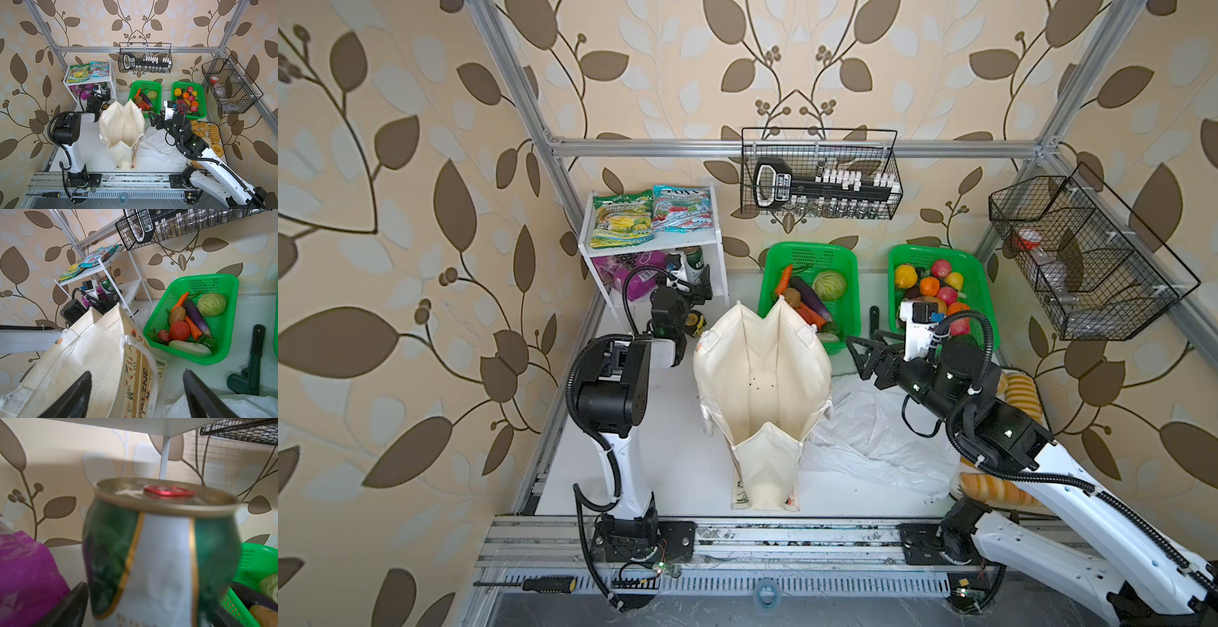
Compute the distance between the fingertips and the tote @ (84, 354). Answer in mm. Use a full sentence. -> From the fingertips, the distance to the tote @ (84, 354) comes to 293mm.
